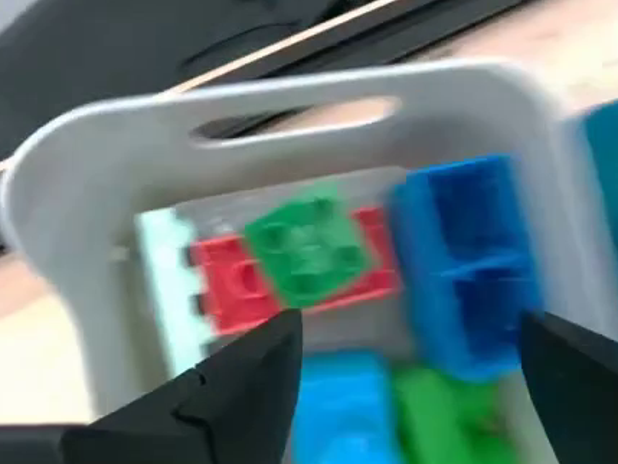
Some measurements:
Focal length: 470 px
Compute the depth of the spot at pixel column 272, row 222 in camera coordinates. Around 5.8 inches
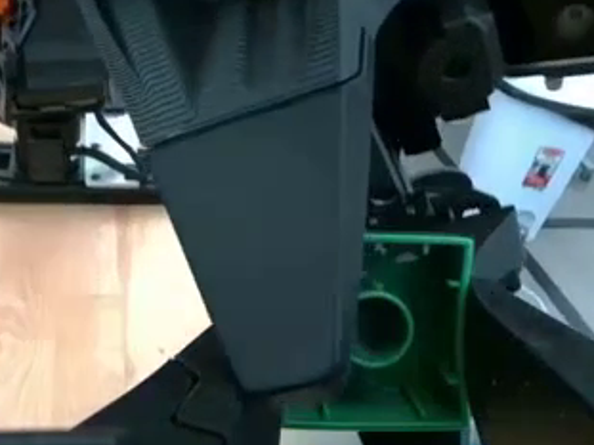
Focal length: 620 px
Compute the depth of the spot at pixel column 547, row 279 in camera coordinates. Around 83.2 inches
